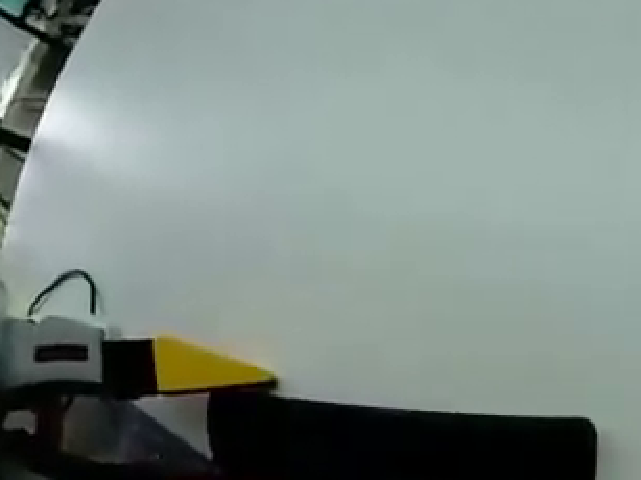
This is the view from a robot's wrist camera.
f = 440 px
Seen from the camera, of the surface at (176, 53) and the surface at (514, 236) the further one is the surface at (176, 53).
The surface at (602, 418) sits 10 centimeters from the camera.
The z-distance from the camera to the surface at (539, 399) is 11 centimeters.
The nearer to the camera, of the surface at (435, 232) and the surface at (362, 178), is the surface at (435, 232).
